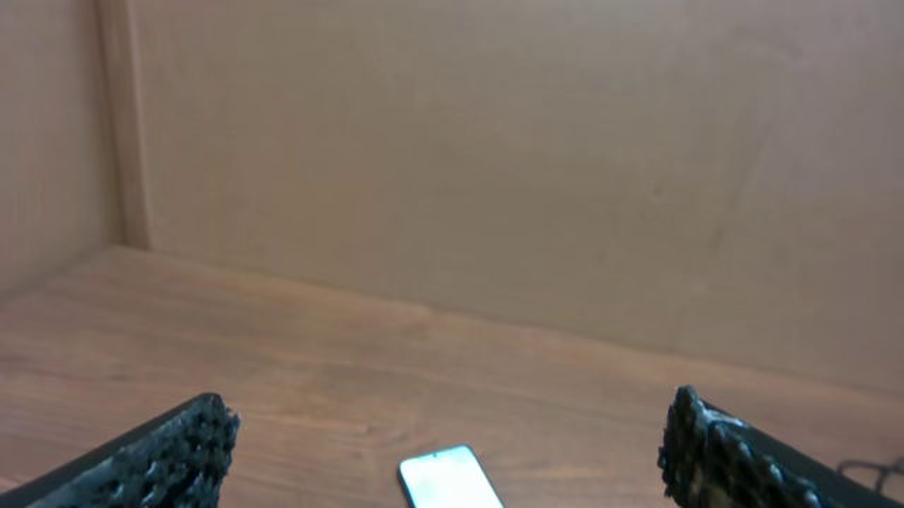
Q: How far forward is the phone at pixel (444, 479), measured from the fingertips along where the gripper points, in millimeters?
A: 214 mm
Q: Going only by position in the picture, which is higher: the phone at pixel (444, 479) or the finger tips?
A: The finger tips
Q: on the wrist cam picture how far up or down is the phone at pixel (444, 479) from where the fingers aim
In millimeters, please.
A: Down 295 mm
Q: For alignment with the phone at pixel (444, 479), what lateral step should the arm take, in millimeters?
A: Left 8 mm
